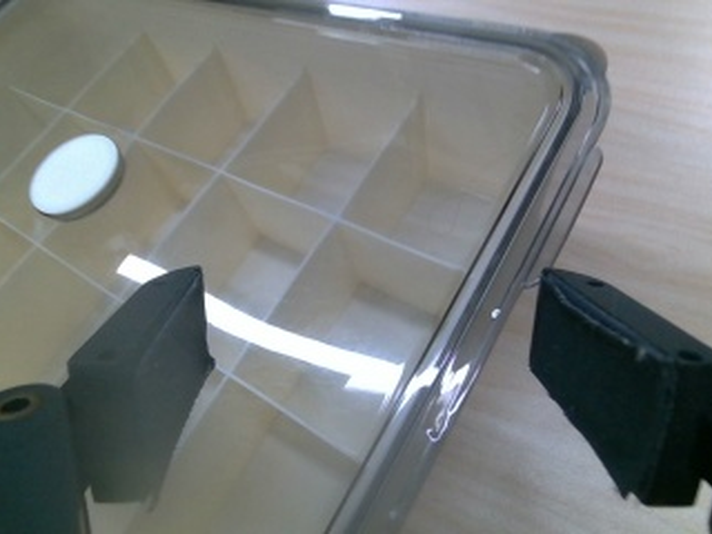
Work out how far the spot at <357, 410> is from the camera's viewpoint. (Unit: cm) I'd estimate 18.2 centimetres.
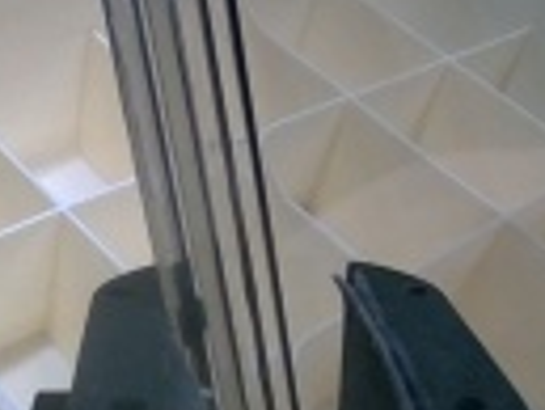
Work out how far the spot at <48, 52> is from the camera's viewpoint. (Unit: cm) I'd estimate 28.2 centimetres.
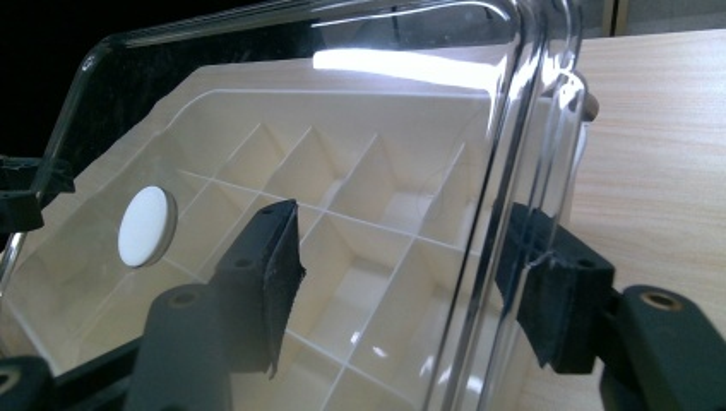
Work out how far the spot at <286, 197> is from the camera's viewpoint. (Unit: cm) I'd estimate 25.1 centimetres.
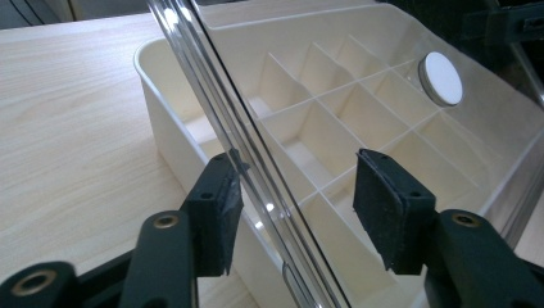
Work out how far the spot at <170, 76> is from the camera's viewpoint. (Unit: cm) I'd estimate 19.5 centimetres.
